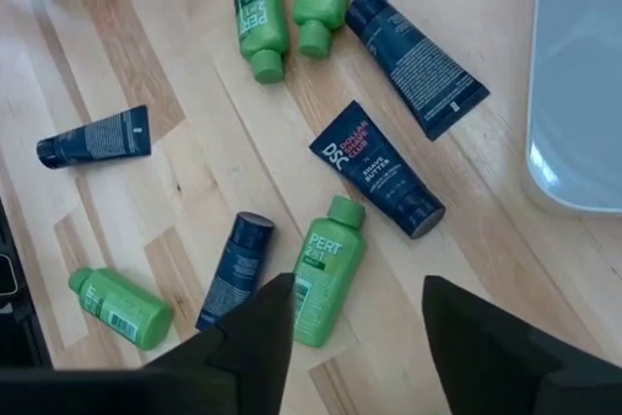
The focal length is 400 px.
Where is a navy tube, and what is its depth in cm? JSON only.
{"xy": [377, 186], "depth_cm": 25.0}
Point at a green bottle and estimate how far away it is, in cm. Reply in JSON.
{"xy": [324, 273], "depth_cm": 25.6}
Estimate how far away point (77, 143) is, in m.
0.349
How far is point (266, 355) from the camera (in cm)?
7.6
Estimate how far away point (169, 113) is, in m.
0.345
